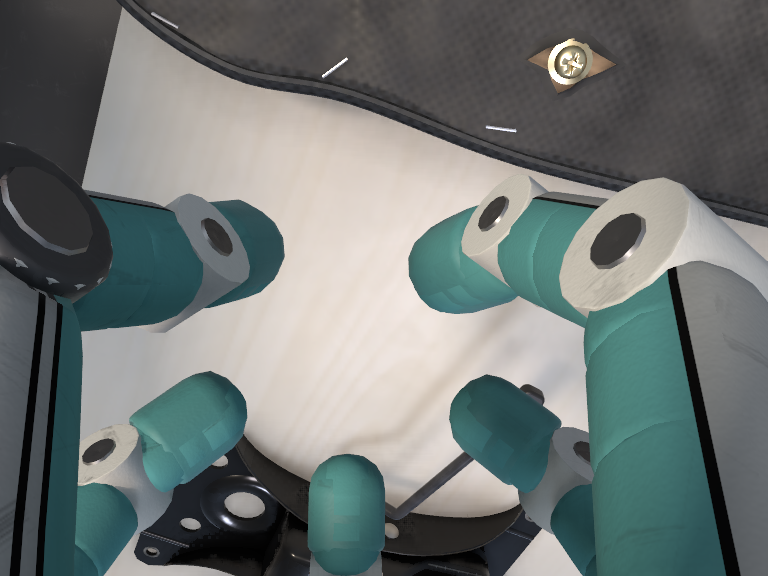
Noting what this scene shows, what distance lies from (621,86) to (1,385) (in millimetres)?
254

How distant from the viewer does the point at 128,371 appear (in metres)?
0.413

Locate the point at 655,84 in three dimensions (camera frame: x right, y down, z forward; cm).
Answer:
(10.7, -8.0, 25.5)

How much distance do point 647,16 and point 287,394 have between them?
29.4 cm

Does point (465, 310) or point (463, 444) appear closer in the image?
point (465, 310)

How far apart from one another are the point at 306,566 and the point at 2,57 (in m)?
0.642

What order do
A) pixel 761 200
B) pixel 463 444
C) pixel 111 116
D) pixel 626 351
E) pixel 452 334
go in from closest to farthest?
pixel 626 351
pixel 463 444
pixel 761 200
pixel 111 116
pixel 452 334

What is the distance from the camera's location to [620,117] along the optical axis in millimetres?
261

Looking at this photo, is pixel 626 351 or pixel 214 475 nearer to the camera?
pixel 626 351

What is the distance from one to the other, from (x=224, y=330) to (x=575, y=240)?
340 mm

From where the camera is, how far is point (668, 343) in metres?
0.058

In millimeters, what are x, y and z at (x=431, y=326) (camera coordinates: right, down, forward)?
(29, 23, 391)

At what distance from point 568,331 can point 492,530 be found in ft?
0.546

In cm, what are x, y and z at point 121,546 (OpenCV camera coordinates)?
(-4.9, 4.8, 12.1)

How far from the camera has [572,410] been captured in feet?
1.385

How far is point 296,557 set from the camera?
16.50 inches

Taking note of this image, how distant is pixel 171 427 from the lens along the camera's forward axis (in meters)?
0.130

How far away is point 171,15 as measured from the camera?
245 millimetres

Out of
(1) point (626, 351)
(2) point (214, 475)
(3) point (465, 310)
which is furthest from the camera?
(2) point (214, 475)

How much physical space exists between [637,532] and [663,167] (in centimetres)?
25.3

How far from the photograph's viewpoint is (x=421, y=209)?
1.158ft

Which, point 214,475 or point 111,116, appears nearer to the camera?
point 111,116

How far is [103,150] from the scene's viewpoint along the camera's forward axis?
33.9 cm
